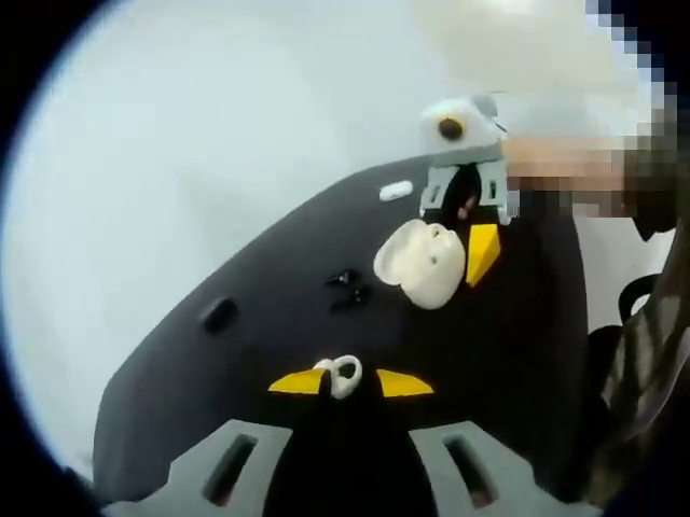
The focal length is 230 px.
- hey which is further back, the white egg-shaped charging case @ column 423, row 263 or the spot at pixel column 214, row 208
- The spot at pixel column 214, row 208.
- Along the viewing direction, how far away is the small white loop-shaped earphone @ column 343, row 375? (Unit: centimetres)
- Approximately 12.6 cm.
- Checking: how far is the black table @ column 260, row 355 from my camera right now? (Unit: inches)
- Approximately 7.0 in.
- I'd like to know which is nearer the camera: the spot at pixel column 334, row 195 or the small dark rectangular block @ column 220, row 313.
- The small dark rectangular block @ column 220, row 313.
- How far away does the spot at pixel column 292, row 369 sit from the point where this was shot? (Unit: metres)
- Approximately 0.151 m.
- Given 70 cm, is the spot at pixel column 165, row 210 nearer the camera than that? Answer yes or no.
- Yes.
